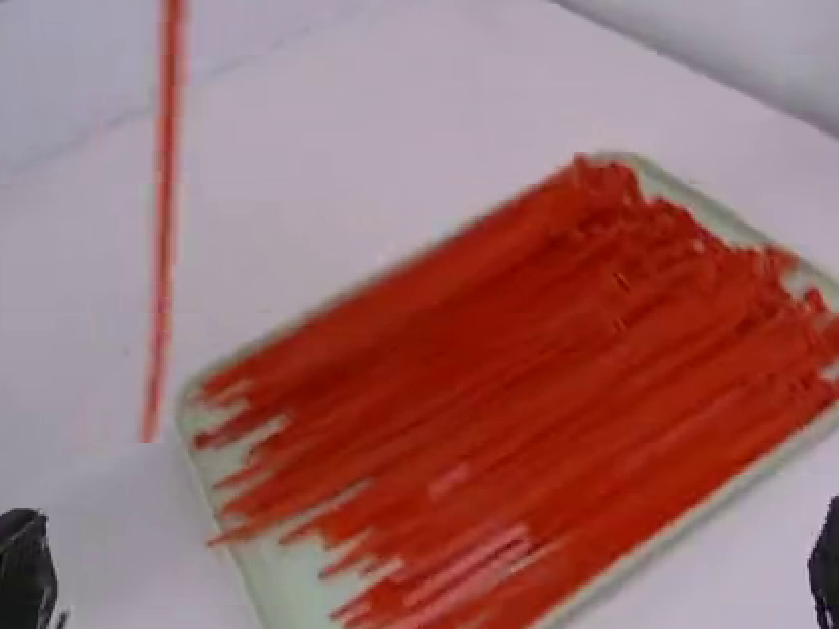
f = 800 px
1. Move the end effector until it points at the pale green tray at x=261, y=571 — how far in each direction, sideways and vertical? No need to be exact. Answer in a sentence.
Adjust 0.09 m left and 0.26 m down.
2. Would a 0.5 m advance of the TCP along its approach vector fall short of the pale green tray at x=261, y=571?
nope
